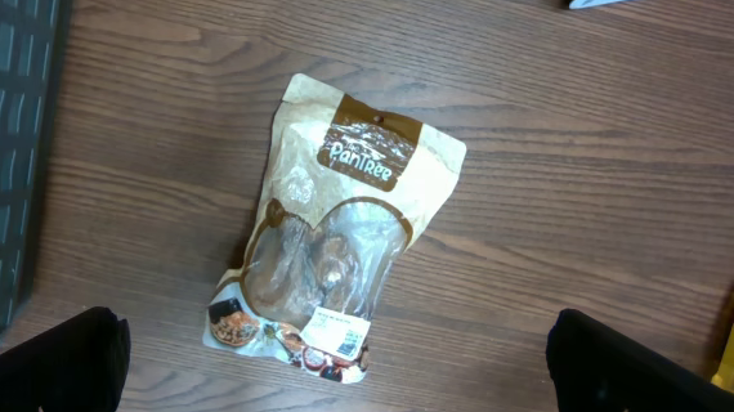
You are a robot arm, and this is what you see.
Before grasping the barcode near x=352, y=339, what lateral and vertical alignment move is needed in cm?

right 2.3cm, then down 18.3cm

how far forward must the claw go to be level with the barcode near x=352, y=339
(in cm)

17.3cm

How much lateral travel brings the tool tip in line with the brown snack pouch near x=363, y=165 in cm?

right 3.2cm

